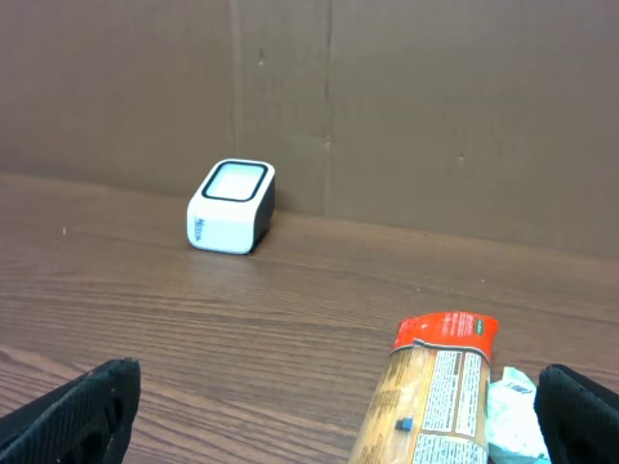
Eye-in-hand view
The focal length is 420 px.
[request] What's the camera's distance to the point at (463, 406)? Answer in inches. No need to be exact.
[reply] About 10 in.
[request] depth of the point at (539, 21)
Answer in inches. No need to be exact.
[reply] The camera is 19 in from the point at (539, 21).
[request] depth from camera for the point at (61, 223)
Answer in inches. No need to be exact.
[reply] Close to 24 in.
